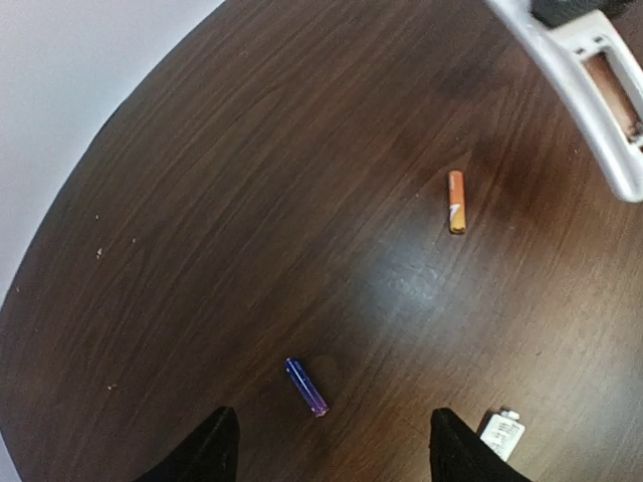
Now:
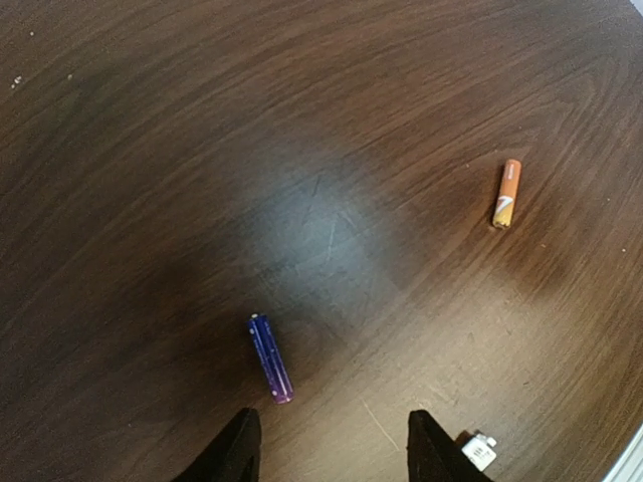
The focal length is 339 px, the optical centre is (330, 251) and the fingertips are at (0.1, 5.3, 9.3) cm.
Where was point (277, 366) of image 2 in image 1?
[310, 389]
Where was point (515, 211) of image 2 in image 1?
[471, 211]
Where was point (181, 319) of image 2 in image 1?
[245, 376]
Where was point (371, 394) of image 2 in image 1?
[391, 395]
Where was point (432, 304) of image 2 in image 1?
[418, 314]
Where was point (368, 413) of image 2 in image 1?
[393, 411]
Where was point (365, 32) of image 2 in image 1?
[310, 131]
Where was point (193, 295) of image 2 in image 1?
[249, 358]
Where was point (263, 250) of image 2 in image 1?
[286, 314]
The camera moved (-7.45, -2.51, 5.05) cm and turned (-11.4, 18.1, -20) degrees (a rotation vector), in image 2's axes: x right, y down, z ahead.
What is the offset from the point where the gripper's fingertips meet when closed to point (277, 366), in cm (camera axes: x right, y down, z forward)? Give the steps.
In image 1: (310, 389)
Lens distortion: small
With the camera's turn undone = (310, 389) rotated by (11.4, -18.1, 20) degrees = (166, 290)
Shift in x = 166 - 277 = -111 px
Pixels from centre = 166 - 330 = -164 px
Depth = (focal length * move right - pixels from centre * move ahead) / shift = (339 * (-7.45) - (-164) * 5.05) / (-111) = (-2525.55 - (-828.2)) / (-111) = -1697.35 / (-111) = 15.3 cm
Right of the camera: about -2.5 cm
Down from the camera: about 5.4 cm
From the fingertips = (right, down, depth) - fingertips = (-2.5, 5.4, 15.3) - (0.1, 5.3, 9.3) = (-2.6, 0.1, 6.0) cm
Between the fingers? no
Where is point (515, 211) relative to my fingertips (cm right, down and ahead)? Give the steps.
In image 1: (471, 211)
Lens distortion: too large to triangulate
Depth by eye: about 18.7 cm
Right of the camera: about 11.4 cm
Down from the camera: about -2.5 cm
From the fingertips = (right, down, depth) - fingertips = (11.4, -2.5, 18.7) - (0.1, 5.3, 9.3) = (11.3, -7.8, 9.4) cm
Between the fingers? no
